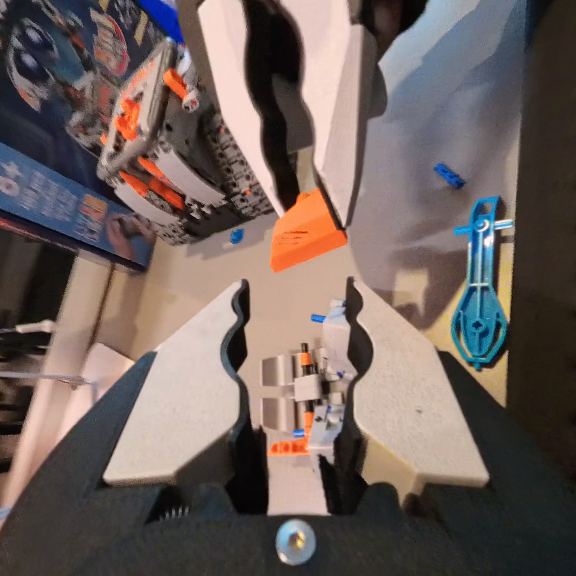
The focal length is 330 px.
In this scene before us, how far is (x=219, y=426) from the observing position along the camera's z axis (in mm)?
69

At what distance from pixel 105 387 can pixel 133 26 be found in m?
0.446

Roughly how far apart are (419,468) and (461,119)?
235 millimetres

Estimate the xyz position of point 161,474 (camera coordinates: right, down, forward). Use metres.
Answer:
(-0.024, 0.036, 0.060)

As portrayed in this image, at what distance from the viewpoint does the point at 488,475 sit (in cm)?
5.7

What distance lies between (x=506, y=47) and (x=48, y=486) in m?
0.309

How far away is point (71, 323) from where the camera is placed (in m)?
0.550

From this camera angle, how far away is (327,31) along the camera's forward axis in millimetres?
117

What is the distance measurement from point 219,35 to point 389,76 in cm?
18.1

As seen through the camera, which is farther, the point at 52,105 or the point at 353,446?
the point at 52,105

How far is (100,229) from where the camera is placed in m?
0.392

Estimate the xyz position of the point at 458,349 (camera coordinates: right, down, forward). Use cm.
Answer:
(9.1, 3.4, 16.8)

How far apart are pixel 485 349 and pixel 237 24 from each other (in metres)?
0.182

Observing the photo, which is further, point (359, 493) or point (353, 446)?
point (359, 493)

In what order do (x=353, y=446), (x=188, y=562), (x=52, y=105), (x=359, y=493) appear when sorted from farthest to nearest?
1. (x=52, y=105)
2. (x=359, y=493)
3. (x=353, y=446)
4. (x=188, y=562)

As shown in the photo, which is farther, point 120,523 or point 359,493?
point 359,493

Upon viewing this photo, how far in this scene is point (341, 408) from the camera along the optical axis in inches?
7.05

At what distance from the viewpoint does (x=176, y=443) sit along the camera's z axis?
0.066m

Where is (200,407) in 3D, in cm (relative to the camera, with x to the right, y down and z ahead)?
(-2.0, 2.8, 7.4)

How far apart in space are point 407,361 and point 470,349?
10.4 cm

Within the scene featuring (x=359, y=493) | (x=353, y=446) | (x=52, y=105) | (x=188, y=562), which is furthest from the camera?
(x=52, y=105)

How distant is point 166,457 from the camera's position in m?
0.063

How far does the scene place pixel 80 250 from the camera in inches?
15.17
